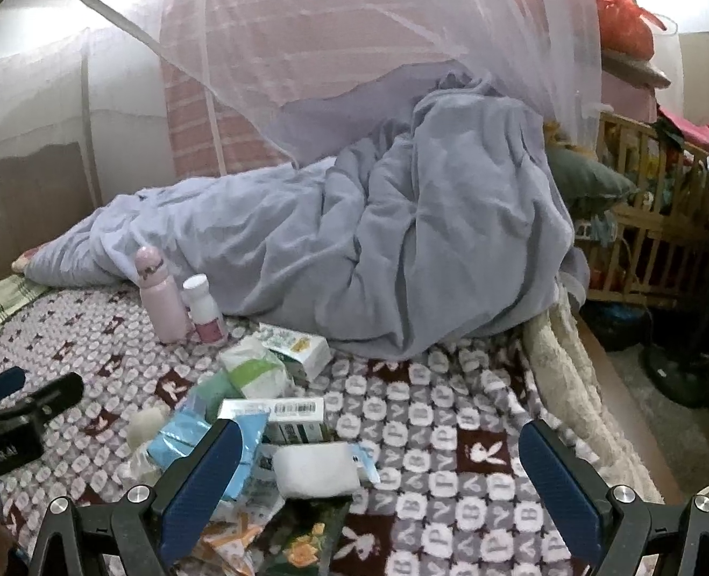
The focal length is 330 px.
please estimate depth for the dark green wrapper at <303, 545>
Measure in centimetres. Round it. 17 cm.
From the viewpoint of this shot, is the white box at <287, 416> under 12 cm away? Nope.
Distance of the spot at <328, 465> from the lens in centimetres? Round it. 22 cm.
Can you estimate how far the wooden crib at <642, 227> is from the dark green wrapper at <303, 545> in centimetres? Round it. 118 cm.
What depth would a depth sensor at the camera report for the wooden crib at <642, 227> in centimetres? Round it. 75 cm.
